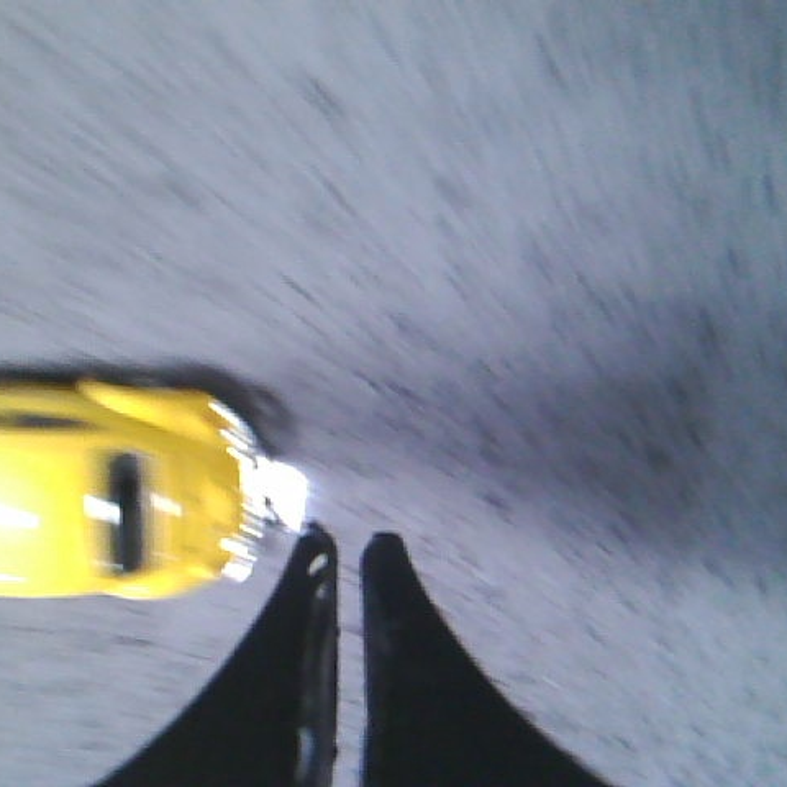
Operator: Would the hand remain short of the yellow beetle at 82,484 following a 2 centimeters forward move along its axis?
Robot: yes
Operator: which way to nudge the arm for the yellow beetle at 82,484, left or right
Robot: left
